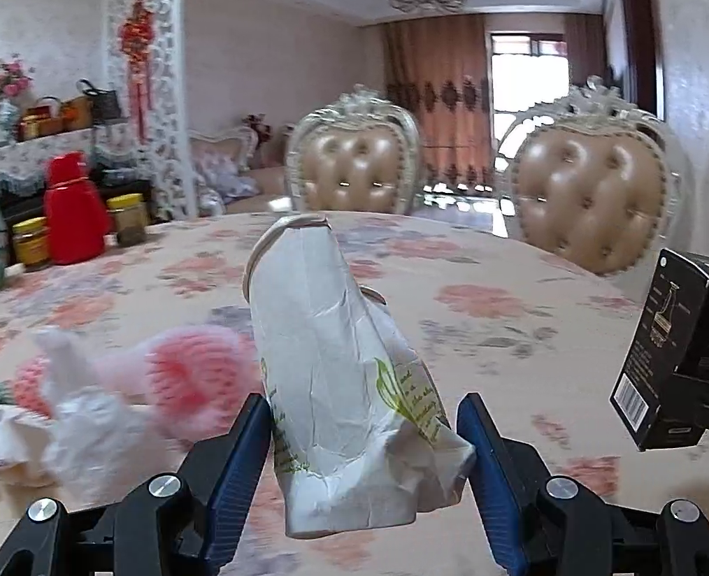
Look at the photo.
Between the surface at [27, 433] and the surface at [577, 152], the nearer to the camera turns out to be the surface at [27, 433].
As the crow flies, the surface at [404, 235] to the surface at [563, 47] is 515 centimeters.
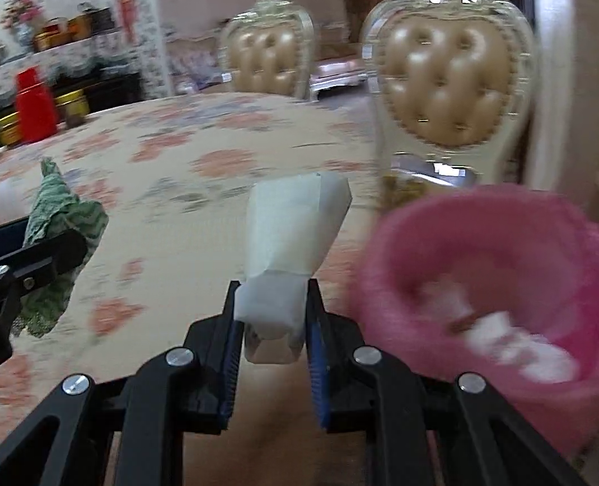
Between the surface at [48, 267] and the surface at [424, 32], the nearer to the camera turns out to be the surface at [48, 267].
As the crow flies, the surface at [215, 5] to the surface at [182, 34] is 62 centimeters.
